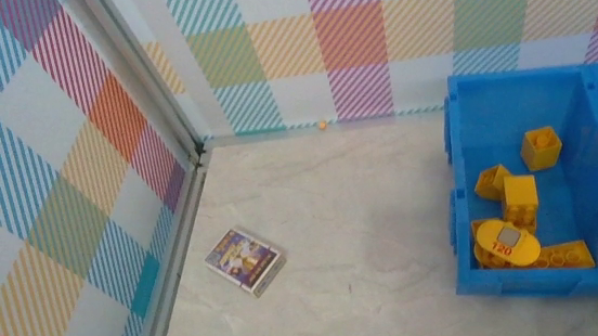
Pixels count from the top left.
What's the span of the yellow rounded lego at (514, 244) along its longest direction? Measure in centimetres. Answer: 6.3 cm.
